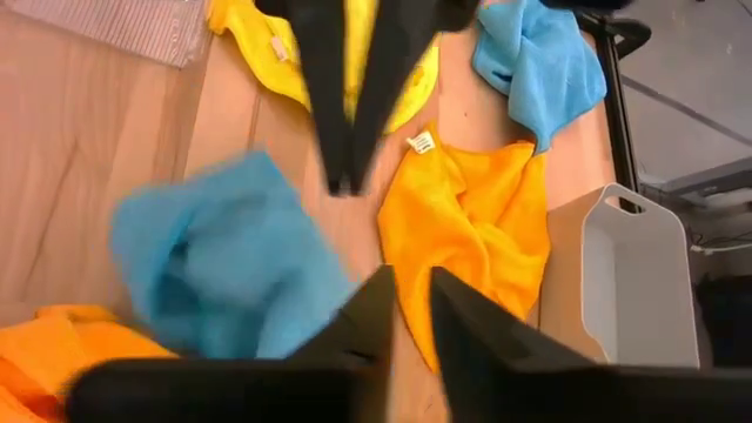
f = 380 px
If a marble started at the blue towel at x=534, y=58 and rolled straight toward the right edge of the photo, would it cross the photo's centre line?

No.

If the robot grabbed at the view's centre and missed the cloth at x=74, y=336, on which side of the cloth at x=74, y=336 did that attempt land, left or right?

Right.

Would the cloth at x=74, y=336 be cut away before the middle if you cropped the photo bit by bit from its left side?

Yes.

